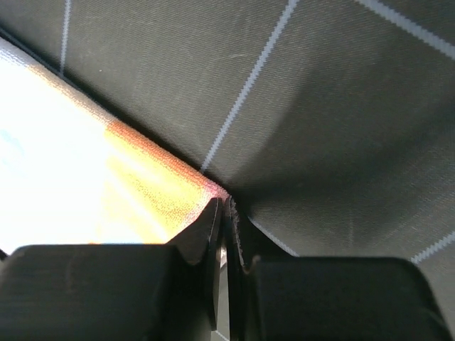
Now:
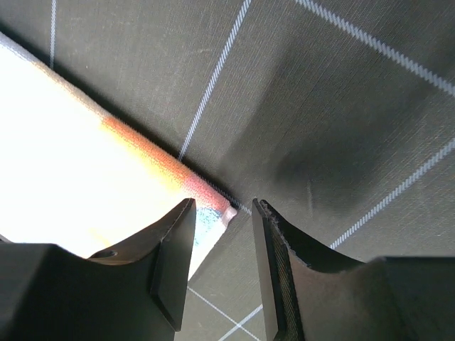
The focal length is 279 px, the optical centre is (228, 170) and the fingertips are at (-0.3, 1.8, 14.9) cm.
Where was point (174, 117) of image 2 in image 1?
[196, 130]
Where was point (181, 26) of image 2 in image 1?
[212, 27]
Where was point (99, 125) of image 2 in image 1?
[104, 131]
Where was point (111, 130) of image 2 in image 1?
[117, 136]
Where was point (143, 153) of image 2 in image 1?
[154, 161]
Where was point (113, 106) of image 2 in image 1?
[125, 114]
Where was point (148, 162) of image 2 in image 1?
[160, 169]
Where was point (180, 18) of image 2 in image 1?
[212, 18]
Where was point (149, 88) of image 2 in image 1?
[169, 96]
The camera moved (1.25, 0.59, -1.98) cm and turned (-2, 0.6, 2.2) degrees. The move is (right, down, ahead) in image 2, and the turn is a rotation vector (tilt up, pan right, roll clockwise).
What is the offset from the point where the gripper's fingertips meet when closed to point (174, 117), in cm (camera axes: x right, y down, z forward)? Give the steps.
In image 1: (196, 130)
Lens distortion: small
With the camera's turn undone = (196, 130) rotated by (2, -0.6, -2.2) degrees = (191, 121)
Shift in x = 191 − 174 = 17 px
Pixels from centre = 191 − 228 = -37 px
Depth = (focal length × move right − pixels from centre × move ahead) ÷ shift = (279 × 1.25 − (-37) × (-1.98)) ÷ 17 = (348.75 − 73.26) ÷ 17 = 275.49 ÷ 17 = 16.2 cm
Right of the camera = (x − centre x) × depth ÷ focal length = (174 − 228) × 16.2 ÷ 279 = -3.1 cm
Down from the camera = (y − centre y) × depth ÷ focal length = (117 − 170) × 16.2 ÷ 279 = -3.1 cm
From the fingertips = (right, down, depth) − fingertips = (-3.1, -3.1, 16.2) − (-0.3, 1.8, 14.9) = (-2.8, -4.9, 1.3) cm
Is that point where the fingertips would close? no
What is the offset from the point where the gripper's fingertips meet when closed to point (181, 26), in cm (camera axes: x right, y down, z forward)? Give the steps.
In image 1: (212, 27)
Lens distortion: small
With the camera's turn undone = (212, 27) rotated by (2, -0.6, -2.2) degrees = (203, 15)
Shift in x = 203 − 181 = 22 px
Pixels from centre = 203 − 228 = -25 px
Depth = (focal length × move right − pixels from centre × move ahead) ÷ shift = (279 × 1.25 − (-25) × (-1.98)) ÷ 22 = (348.75 − 49.5) ÷ 22 = 299.25 ÷ 22 = 13.6 cm
Right of the camera = (x − centre x) × depth ÷ focal length = (181 − 228) × 13.6 ÷ 279 = -2.3 cm
Down from the camera = (y − centre y) × depth ÷ focal length = (26 − 170) × 13.6 ÷ 279 = -7.0 cm
From the fingertips = (right, down, depth) − fingertips = (-2.3, -7.0, 13.6) − (-0.3, 1.8, 14.9) = (-2.0, -8.8, -1.3) cm
Is that point where the fingertips would close? no
